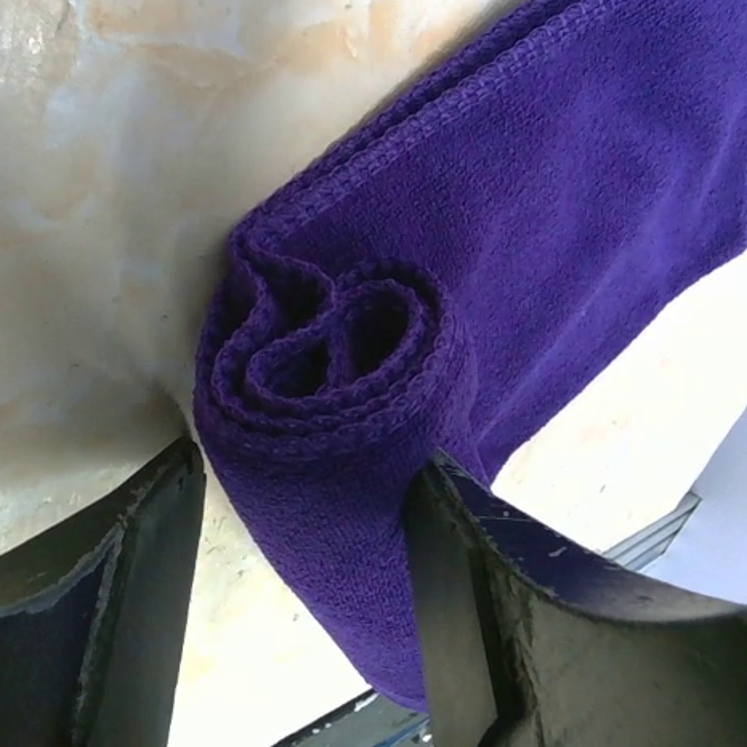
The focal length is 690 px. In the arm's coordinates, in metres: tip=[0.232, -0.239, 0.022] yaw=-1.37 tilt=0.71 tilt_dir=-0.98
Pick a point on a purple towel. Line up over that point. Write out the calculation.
Purple towel: at (568, 188)
Spot straight below the gripper: (296, 452)
Error right in the image: about 0.088 m
Error up in the image: about 0.037 m
Image right, in the arm's axes = (cos(yaw), sin(yaw)) = (cos(-1.37), sin(-1.37)) = (0.199, -0.980)
Image up, in the arm's axes = (-sin(yaw), cos(yaw)) = (0.980, 0.199)
Move = error right * image right + error up * image up = 0.088 * (0.199, -0.980) + 0.037 * (0.980, 0.199) = (0.054, -0.079) m
Target = tip + move = (0.232, -0.239) + (0.054, -0.079) = (0.286, -0.318) m
Length of the move = sqrt(0.054^2 + (-0.079)^2) = 0.096 m
Already lined up (within 0.02 m)? 0.096 >= 0.02, so no
